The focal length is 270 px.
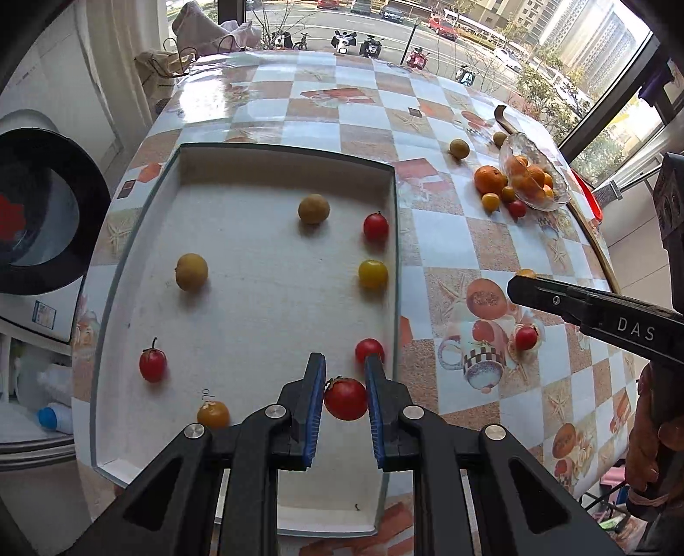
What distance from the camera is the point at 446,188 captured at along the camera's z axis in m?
0.277

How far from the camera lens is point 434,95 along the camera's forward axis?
0.375 metres

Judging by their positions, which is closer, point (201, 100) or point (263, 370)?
point (263, 370)

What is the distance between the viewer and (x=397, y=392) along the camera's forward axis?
86 mm

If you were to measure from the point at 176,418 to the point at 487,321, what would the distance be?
0.274 meters

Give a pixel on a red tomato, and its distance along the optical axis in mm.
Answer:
(345,398), 108 mm

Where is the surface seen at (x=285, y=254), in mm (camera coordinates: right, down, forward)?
(-45, -19, 209)

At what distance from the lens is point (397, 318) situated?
0.563 feet

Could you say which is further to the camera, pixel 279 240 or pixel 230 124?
pixel 230 124

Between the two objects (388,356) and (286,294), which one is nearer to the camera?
(388,356)

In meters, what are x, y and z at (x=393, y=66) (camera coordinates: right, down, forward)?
(0.094, -0.398, 0.378)

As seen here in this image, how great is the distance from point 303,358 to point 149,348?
123mm

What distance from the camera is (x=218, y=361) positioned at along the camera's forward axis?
168 mm

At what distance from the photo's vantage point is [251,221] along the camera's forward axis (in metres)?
0.216

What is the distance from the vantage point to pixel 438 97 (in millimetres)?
375

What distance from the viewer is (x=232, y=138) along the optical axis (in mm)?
258

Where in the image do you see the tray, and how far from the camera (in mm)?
(256, 169), 232 mm

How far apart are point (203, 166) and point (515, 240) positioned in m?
0.354

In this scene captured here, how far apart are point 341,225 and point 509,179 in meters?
0.243
